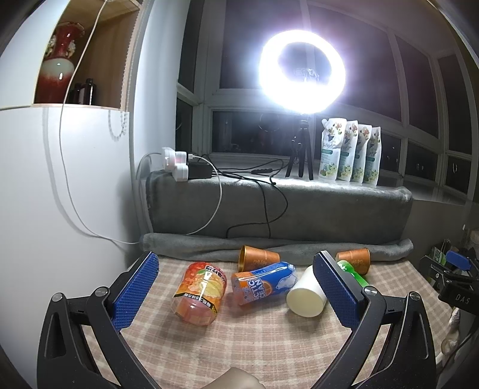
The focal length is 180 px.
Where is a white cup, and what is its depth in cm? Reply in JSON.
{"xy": [305, 294], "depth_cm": 27.0}
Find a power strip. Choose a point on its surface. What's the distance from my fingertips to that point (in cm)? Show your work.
Where the fingertips would meet: pixel (235, 247), depth ~ 13.1 cm
Power strip: pixel (176, 165), depth ~ 43.3 cm
Forward = object depth - fingertip depth = 43.3 - 13.1 = 30.2 cm
Right of the fingertips ~ -14.6 cm
Down from the fingertips ~ -11.8 cm
Total distance = sqrt(forward**2 + right**2 + down**2) = sqrt(30.2**2 + (-14.6)**2 + (-11.8)**2) = 35.6 cm
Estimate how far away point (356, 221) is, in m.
0.432
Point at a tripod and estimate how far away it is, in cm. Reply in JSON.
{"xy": [301, 141], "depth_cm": 47.4}
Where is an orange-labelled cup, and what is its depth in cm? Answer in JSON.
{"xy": [199, 294], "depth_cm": 24.8}
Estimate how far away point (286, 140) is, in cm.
114.6
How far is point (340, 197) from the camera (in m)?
0.420
